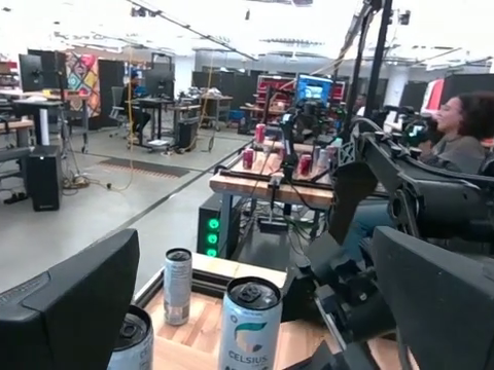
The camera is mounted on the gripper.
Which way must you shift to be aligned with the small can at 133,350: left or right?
left
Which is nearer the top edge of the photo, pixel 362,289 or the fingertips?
the fingertips
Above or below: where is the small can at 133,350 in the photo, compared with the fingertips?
below
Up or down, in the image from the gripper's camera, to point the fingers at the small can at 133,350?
down
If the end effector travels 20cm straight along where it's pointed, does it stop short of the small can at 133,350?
nope
